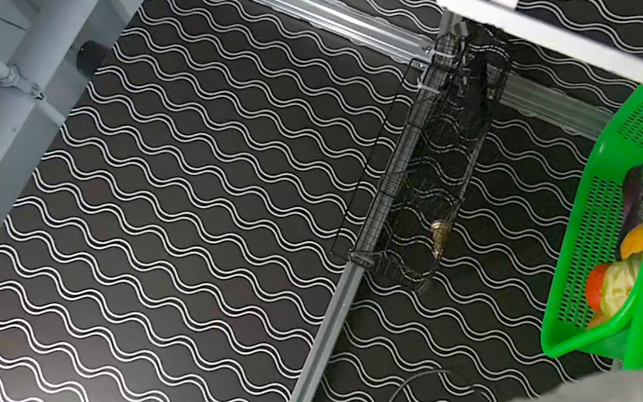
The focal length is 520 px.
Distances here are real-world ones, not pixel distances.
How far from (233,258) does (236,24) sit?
0.40 metres

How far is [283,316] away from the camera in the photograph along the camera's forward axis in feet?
2.64

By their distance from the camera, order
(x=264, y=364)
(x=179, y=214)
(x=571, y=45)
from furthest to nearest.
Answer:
(x=179, y=214), (x=264, y=364), (x=571, y=45)

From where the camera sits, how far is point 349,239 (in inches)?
32.75

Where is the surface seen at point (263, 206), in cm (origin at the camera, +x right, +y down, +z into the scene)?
(-9.3, 0.9, 85.3)

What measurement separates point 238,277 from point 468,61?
46.3 cm

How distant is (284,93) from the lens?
90.8 centimetres

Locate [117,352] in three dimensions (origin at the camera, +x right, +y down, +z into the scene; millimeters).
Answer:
(-304, 214, 799)

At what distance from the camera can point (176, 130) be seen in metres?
0.89

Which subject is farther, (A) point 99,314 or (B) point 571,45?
(A) point 99,314

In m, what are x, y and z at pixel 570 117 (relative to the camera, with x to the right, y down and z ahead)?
(0.417, -0.130, 0.854)

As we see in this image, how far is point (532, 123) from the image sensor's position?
875 mm

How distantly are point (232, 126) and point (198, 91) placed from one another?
8.6 cm

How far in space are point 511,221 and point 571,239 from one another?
0.09m

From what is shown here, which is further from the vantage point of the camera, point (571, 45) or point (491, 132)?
point (491, 132)

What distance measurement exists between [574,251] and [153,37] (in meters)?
0.78

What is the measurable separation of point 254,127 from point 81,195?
0.969ft

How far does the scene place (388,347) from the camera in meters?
0.79

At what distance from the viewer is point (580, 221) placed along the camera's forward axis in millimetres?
793

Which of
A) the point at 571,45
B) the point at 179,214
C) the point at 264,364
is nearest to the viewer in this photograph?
the point at 571,45

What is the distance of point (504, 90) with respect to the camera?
0.86m

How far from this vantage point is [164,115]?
0.90 m

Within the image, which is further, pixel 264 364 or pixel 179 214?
pixel 179 214
